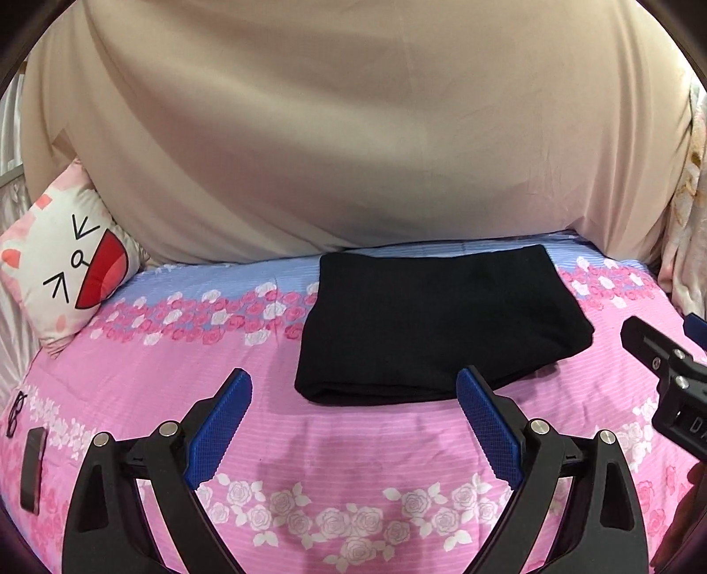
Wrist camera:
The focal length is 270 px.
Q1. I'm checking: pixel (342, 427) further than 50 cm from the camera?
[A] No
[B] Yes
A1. A

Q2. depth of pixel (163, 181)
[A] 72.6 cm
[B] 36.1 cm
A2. B

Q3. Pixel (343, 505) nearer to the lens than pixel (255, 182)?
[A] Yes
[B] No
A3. A

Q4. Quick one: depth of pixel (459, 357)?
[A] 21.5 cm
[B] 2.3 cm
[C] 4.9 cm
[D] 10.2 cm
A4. A

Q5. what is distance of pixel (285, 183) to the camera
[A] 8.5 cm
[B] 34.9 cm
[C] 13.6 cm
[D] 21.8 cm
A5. B

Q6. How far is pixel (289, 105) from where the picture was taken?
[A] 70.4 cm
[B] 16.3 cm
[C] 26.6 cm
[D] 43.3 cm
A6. C

